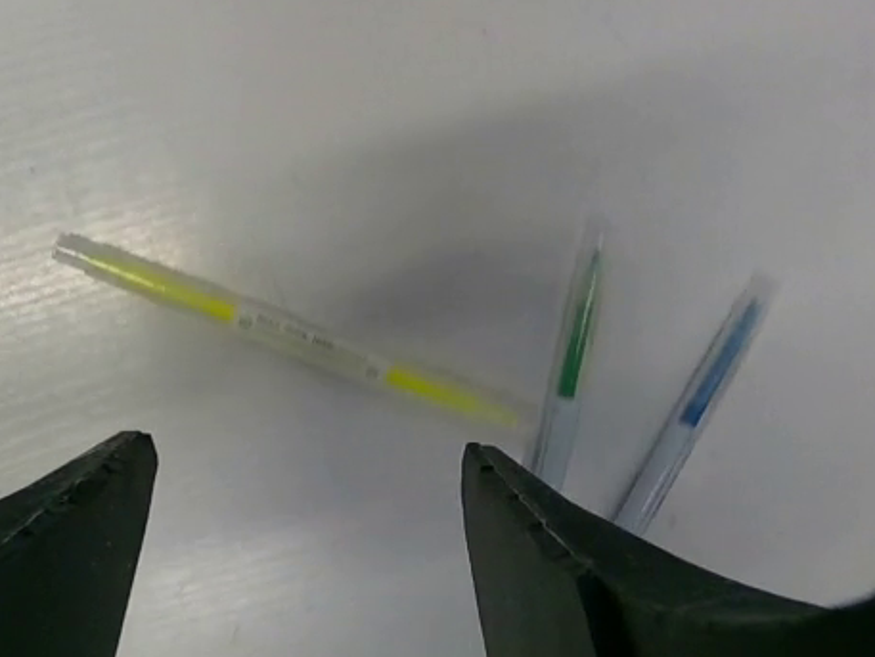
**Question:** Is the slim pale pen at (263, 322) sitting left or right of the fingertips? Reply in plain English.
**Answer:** Pretty sure it's left.

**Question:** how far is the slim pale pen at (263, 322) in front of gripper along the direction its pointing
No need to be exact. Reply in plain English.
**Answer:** About 7 cm, forward only.

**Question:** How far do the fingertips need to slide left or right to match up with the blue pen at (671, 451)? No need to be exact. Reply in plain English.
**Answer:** 12 cm right, more or less.

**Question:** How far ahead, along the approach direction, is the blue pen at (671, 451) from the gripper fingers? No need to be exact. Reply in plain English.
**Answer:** 5 cm more.

